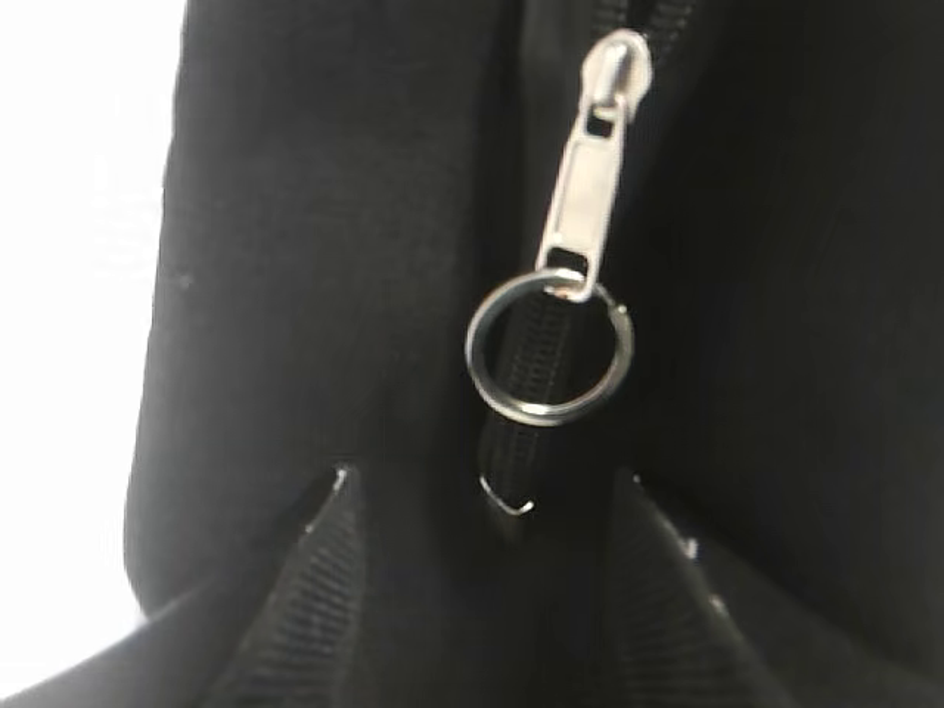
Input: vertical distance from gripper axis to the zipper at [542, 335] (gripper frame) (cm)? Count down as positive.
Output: -3.7
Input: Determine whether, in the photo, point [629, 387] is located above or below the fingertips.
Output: above
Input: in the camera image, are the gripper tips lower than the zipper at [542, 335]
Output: yes
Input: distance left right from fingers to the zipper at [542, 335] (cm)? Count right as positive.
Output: 0.7
